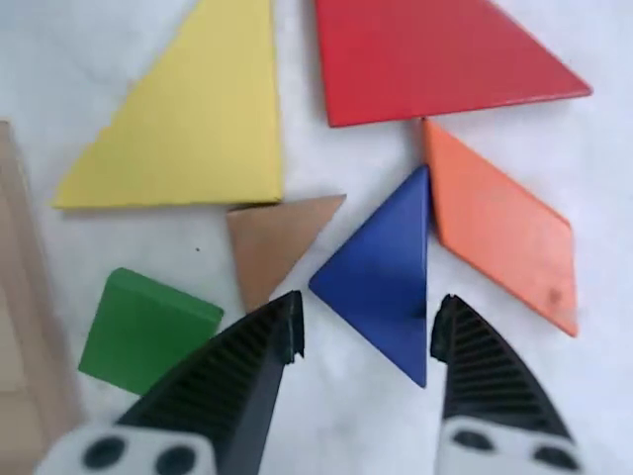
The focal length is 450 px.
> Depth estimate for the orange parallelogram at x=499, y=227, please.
12.4 cm.
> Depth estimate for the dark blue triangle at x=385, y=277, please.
13.1 cm.
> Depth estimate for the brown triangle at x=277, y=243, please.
13.3 cm.
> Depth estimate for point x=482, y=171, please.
12.1 cm.
